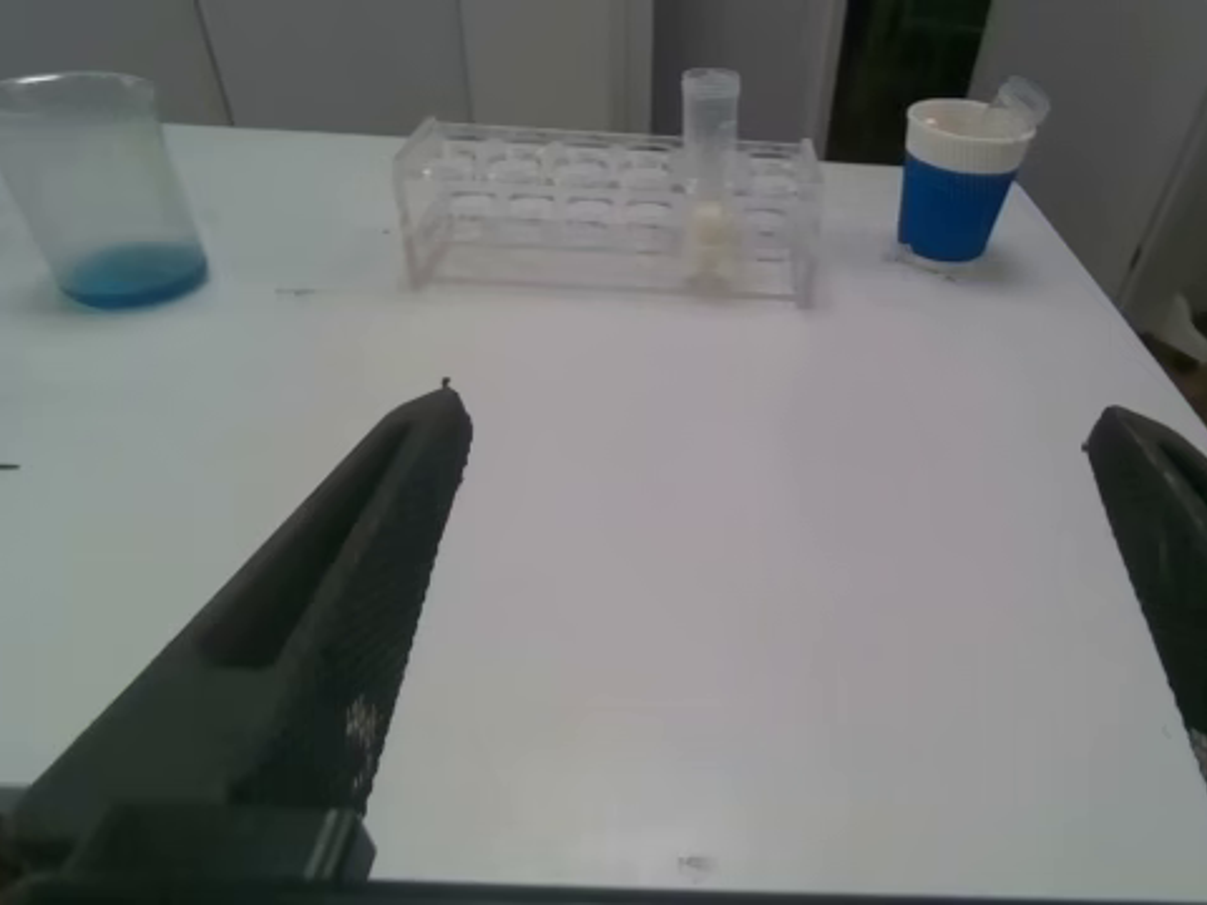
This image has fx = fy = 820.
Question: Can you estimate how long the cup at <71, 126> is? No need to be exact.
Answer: 120 millimeters

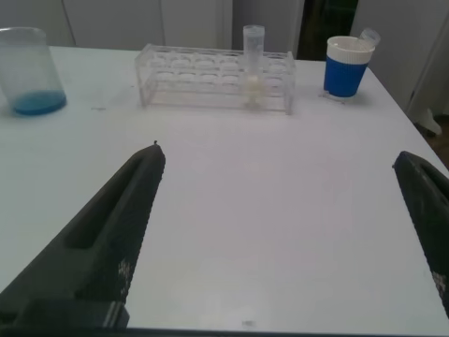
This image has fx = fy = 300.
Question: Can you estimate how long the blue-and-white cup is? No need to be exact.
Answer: 100 millimeters

